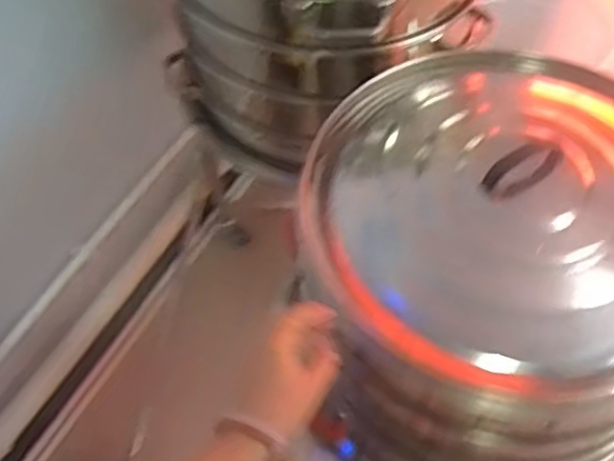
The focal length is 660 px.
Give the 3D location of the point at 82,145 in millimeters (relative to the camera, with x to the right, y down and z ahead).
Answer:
(-355, -137, 1102)

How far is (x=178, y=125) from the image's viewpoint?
4.248ft

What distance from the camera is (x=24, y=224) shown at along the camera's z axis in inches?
41.35

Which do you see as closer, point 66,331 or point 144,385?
point 66,331

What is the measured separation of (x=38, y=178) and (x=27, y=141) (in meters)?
0.079

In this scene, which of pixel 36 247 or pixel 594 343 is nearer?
pixel 594 343

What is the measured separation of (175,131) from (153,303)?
39.7 centimetres

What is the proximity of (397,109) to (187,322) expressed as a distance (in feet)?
2.836

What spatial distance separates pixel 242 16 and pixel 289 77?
128mm

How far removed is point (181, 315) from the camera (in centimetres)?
148.8

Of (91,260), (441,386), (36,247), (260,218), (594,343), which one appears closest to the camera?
(594,343)

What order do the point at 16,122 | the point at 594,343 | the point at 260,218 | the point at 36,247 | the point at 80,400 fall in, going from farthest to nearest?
the point at 260,218 > the point at 80,400 > the point at 36,247 > the point at 16,122 > the point at 594,343

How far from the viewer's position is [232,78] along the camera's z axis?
1085 mm

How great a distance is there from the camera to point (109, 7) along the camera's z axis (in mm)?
1027

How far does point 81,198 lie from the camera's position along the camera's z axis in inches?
45.46

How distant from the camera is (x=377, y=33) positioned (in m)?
0.833

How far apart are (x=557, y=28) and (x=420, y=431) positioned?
1.052m

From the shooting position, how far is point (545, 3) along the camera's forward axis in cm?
151.0

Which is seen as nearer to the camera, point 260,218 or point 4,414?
point 4,414

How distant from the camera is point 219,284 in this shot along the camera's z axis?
4.979 ft

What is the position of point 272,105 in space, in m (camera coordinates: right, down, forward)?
(-0.057, -0.210, 1.122)

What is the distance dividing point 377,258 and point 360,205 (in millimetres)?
86

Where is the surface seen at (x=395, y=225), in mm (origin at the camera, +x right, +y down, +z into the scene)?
(105, -6, 778)
